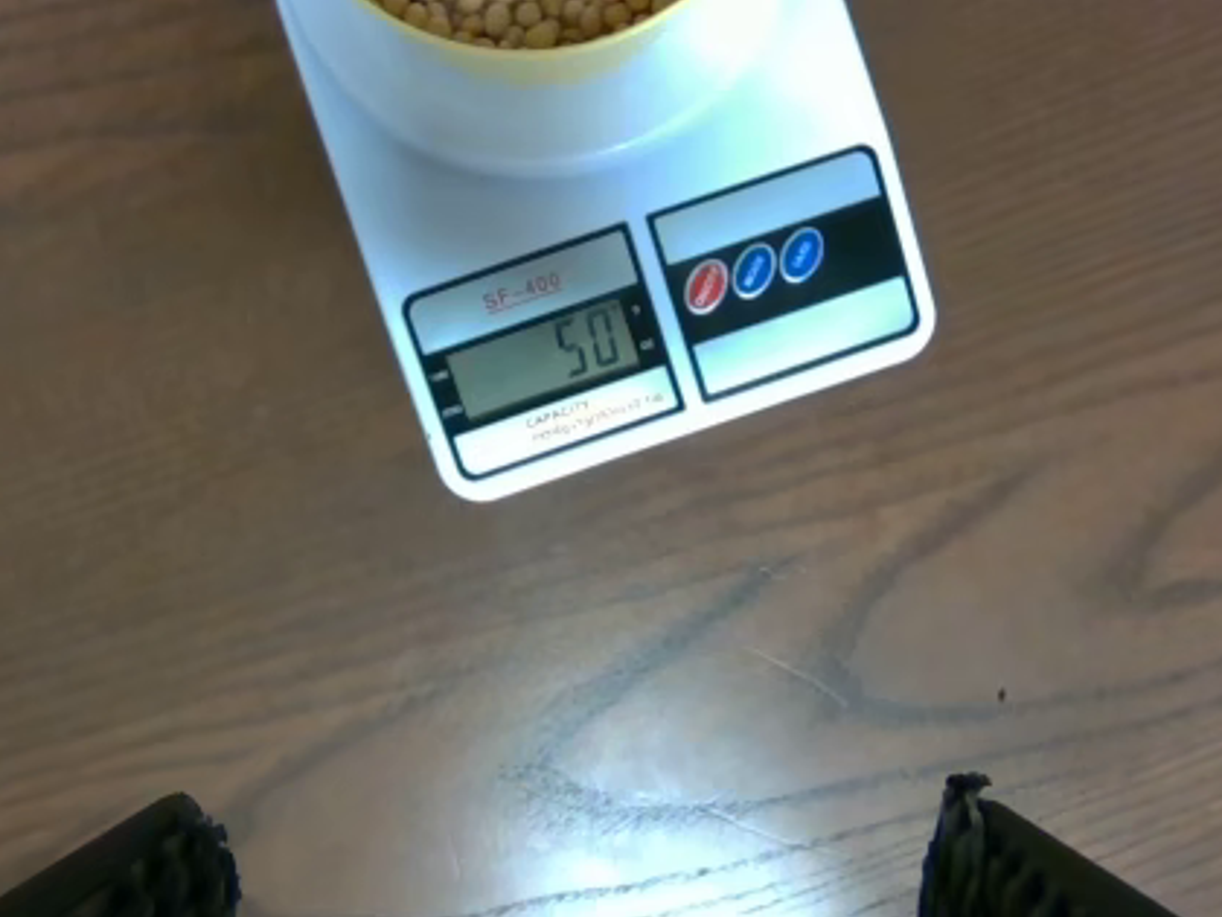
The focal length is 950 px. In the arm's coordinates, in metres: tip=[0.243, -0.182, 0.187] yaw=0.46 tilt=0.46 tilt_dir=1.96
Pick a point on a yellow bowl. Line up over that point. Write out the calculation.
Yellow bowl: at (530, 68)
Spot straight below the gripper: (554, 633)
Error right in the image ~ -0.008 m
Error up in the image ~ 0.135 m
Image right, in the arm's axes = (cos(yaw), sin(yaw)) = (cos(0.46), sin(0.46)) = (0.896, 0.444)
Image up, in the arm's axes = (-sin(yaw), cos(yaw)) = (-0.444, 0.896)
Move = error right * image right + error up * image up = -0.008 * (0.896, 0.444) + 0.135 * (-0.444, 0.896) = (-0.067, 0.117) m
New position = tip + move = (0.243, -0.182) + (-0.067, 0.117) = (0.176, -0.065) m
Distance to move = sqrt((-0.067)**2 + 0.117**2) = 0.135 m
Already lined up (within 0.02 m)? 0.135 >= 0.02, so no
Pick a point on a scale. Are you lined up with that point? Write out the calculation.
Scale: at (635, 298)
Spot straight below the gripper: (554, 633)
Error right in the image ~ 0.022 m
Error up in the image ~ 0.098 m
Image right, in the arm's axes = (cos(yaw), sin(yaw)) = (cos(0.46), sin(0.46)) = (0.896, 0.444)
Image up, in the arm's axes = (-sin(yaw), cos(yaw)) = (-0.444, 0.896)
Move = error right * image right + error up * image up = 0.022 * (0.896, 0.444) + 0.098 * (-0.444, 0.896) = (-0.024, 0.098) m
New position = tip + move = (0.243, -0.182) + (-0.024, 0.098) = (0.219, -0.084) m
Distance to move = sqrt((-0.024)**2 + 0.098**2) = 0.101 m
Lined up (within 0.02 m)? 0.101 >= 0.02, so no
